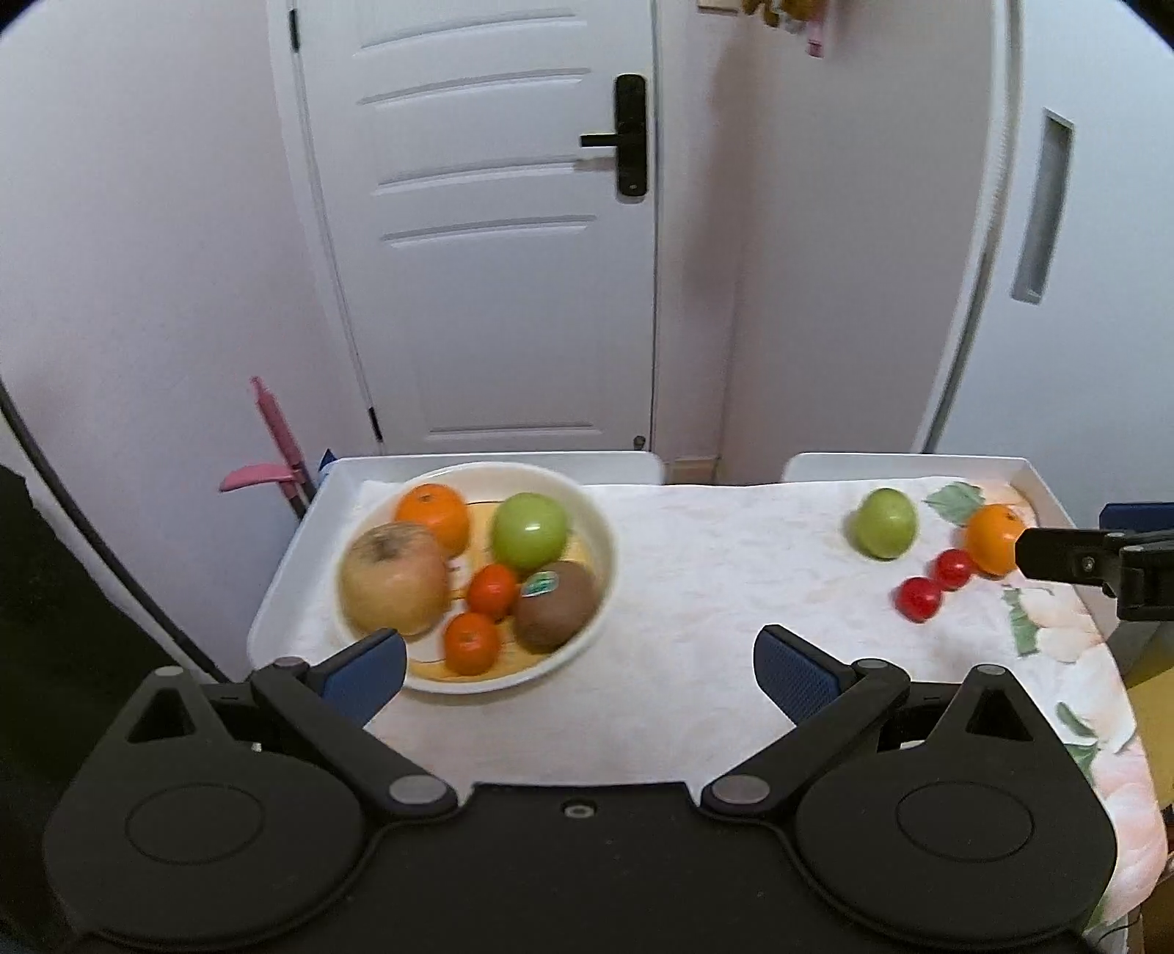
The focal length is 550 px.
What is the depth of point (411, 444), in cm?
149.1
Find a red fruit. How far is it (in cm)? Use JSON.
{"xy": [919, 597], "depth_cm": 32.5}
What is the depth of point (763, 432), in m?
1.070
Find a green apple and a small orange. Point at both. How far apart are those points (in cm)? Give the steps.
Green apple: pixel (527, 534), depth ≈ 34.9 cm
Small orange: pixel (438, 508), depth ≈ 36.9 cm
Offset across the image ≈ 6.6 cm
Depth offset = 36.9 - 34.9 = 2.0 cm
Distance = sqrt(offset across the image^2 + depth offset^2) = sqrt(6.6^2 + 2.0^2) = 6.9 cm
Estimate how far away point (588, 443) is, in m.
1.489
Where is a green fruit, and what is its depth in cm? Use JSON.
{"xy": [886, 518], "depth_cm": 35.8}
